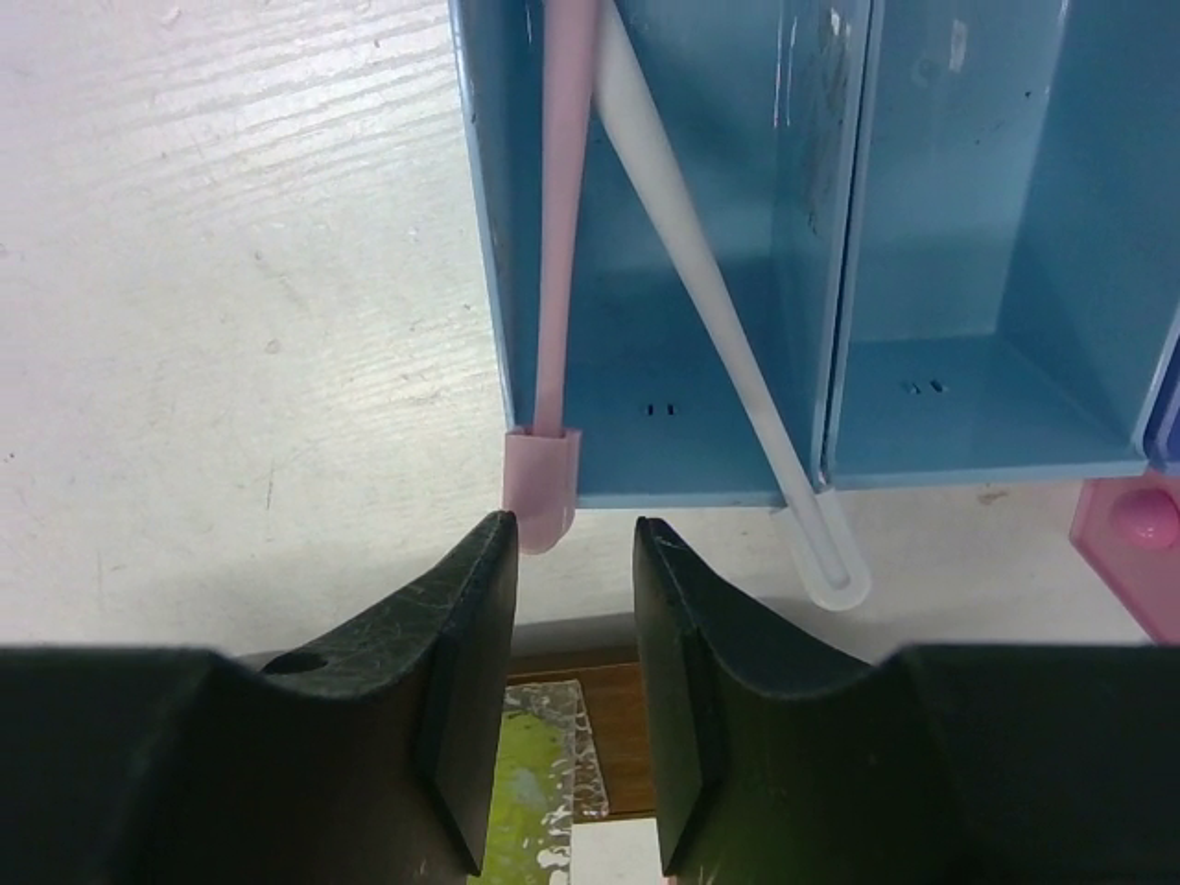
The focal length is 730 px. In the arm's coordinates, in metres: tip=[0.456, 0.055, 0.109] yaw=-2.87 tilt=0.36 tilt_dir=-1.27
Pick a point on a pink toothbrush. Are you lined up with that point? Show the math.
Pink toothbrush: at (542, 450)
Where the gripper would land: (573, 500)
Error right in the picture ≈ -0.006 m
Error up in the picture ≈ 0.012 m
Picture right, in the arm's axes = (cos(yaw), sin(yaw)) = (cos(-2.87), sin(-2.87)) = (-0.963, -0.268)
Picture up, in the arm's axes = (-sin(yaw), cos(yaw)) = (0.268, -0.963)
Move = error right × picture right + error up × picture up = -0.006 × (-0.963, -0.268) + 0.012 × (0.268, -0.963) = (0.009, -0.010) m
Goal = tip + move = (0.456, 0.055) + (0.009, -0.010) = (0.465, 0.045) m
Length of the move = √(0.009² + (-0.010)²) = 0.013 m
Lined up (within 0.02 m)? 0.013 < 0.02, so yes
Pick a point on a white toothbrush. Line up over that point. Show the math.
White toothbrush: at (830, 563)
Where the gripper would land: (573, 500)
Error right in the picture ≈ 0.058 m
Error up in the picture ≈ -0.014 m
Picture right, in the arm's axes = (cos(yaw), sin(yaw)) = (cos(-2.87), sin(-2.87)) = (-0.963, -0.268)
Picture up, in the arm's axes = (-sin(yaw), cos(yaw)) = (0.268, -0.963)
Move = error right × picture right + error up × picture up = 0.058 × (-0.963, -0.268) + (-0.014) × (0.268, -0.963) = (-0.060, -0.002) m
Goal = tip + move = (0.456, 0.055) + (-0.060, -0.002) = (0.396, 0.053) m
Length of the move = √((-0.060)² + (-0.002)²) = 0.060 m
Lined up before moving (within 0.02 m)? 0.060 ≥ 0.02, so no
